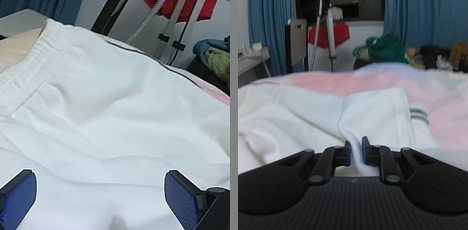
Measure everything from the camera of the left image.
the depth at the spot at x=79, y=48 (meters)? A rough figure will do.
It's about 0.44 meters away.

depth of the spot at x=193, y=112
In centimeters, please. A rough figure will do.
Its depth is about 52 centimeters.

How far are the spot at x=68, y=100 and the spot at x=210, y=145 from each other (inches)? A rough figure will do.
Approximately 10 inches.

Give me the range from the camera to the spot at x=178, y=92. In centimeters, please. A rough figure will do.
It's 53 centimeters away.

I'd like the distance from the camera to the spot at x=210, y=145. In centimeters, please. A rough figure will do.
I'd say 49 centimeters.

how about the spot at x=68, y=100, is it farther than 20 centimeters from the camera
Yes.

